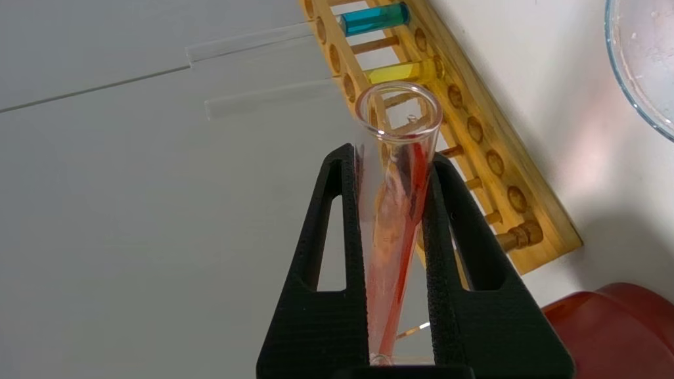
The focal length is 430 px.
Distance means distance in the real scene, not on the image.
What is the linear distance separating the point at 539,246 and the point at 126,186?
42.7 centimetres

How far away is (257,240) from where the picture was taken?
0.466 meters

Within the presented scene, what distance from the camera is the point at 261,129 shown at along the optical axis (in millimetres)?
521

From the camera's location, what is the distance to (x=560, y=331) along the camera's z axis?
20.6 centimetres

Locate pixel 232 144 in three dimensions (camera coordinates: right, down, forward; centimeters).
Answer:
(-12.5, -5.4, 51.1)

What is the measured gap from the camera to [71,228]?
46.2cm

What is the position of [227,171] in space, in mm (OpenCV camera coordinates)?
(-126, -22, 497)

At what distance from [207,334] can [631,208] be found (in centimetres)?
37.7

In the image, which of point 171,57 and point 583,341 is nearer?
point 583,341

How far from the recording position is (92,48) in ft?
1.808

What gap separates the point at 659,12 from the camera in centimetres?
16.1

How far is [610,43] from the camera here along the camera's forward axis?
149 millimetres

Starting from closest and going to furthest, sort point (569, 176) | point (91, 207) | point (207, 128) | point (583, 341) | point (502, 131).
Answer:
point (583, 341) → point (569, 176) → point (502, 131) → point (91, 207) → point (207, 128)

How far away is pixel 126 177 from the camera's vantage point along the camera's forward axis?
48.8 centimetres

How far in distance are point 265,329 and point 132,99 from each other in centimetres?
32.4

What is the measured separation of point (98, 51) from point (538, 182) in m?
0.549

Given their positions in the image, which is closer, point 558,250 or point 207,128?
point 558,250

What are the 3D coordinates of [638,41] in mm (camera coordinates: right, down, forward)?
(114, -56, 153)

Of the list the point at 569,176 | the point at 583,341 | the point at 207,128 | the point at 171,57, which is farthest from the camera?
the point at 171,57

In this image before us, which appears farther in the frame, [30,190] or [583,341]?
[30,190]

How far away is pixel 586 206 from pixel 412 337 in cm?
25.0

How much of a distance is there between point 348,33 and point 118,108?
0.338 meters

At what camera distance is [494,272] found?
8.7 cm
